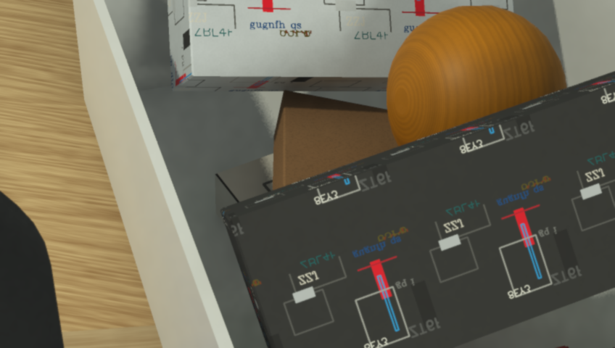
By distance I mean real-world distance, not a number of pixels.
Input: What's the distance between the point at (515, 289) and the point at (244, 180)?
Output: Around 21.0 cm, point to point.
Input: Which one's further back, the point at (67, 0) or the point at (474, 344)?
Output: It would be the point at (67, 0).
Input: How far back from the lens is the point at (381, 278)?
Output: Looks like 40.9 cm.
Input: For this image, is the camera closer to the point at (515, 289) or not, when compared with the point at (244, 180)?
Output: Yes.
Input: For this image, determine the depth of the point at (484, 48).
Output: 49.2 cm from the camera.
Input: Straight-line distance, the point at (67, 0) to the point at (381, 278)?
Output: approx 42.9 cm
